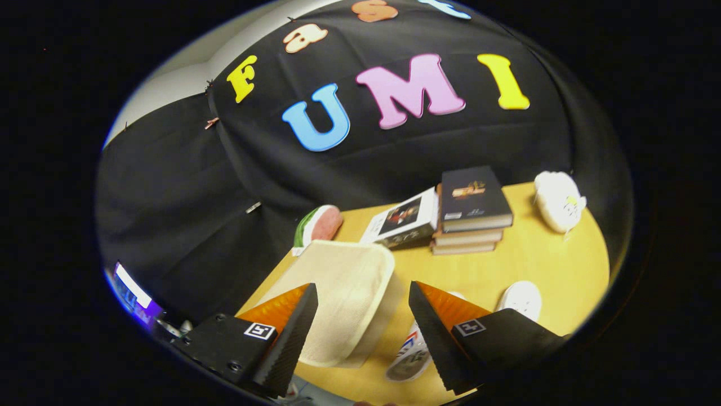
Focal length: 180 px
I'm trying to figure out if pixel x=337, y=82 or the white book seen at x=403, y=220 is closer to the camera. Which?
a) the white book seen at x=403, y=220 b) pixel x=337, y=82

a)

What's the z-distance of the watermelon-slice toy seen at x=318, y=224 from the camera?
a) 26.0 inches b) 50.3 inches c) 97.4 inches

a)

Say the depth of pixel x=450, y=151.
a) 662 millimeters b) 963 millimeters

a)

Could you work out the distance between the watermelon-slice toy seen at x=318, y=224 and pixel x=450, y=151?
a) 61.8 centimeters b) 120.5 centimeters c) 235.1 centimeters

a)

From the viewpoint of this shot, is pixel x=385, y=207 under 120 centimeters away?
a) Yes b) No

a)

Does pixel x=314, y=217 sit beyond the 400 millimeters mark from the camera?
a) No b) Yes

b)

